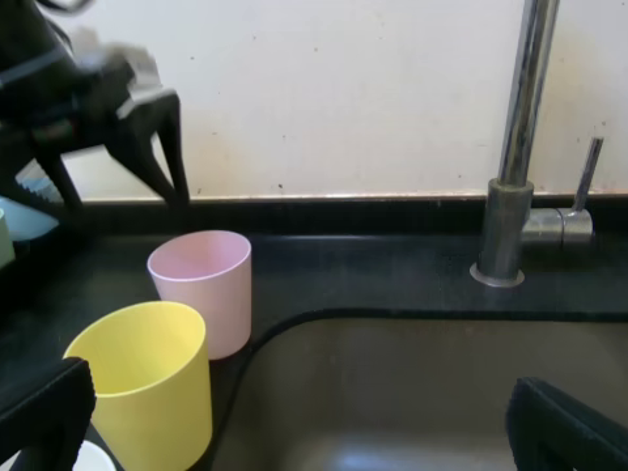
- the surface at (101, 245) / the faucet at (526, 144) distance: 45.0 cm
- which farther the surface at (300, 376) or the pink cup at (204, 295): the surface at (300, 376)
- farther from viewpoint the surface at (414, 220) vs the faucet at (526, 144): the surface at (414, 220)
